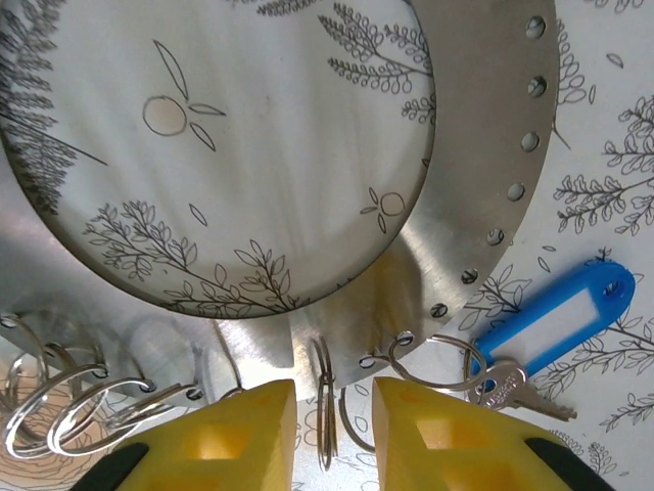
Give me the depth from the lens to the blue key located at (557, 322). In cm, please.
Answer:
approximately 10.8 cm
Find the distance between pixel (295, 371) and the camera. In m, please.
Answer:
approximately 0.105 m
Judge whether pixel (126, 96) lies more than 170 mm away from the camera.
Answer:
no
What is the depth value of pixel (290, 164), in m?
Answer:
approximately 0.087 m
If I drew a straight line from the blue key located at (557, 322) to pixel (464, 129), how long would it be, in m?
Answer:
approximately 0.060 m
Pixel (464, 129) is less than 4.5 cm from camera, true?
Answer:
no
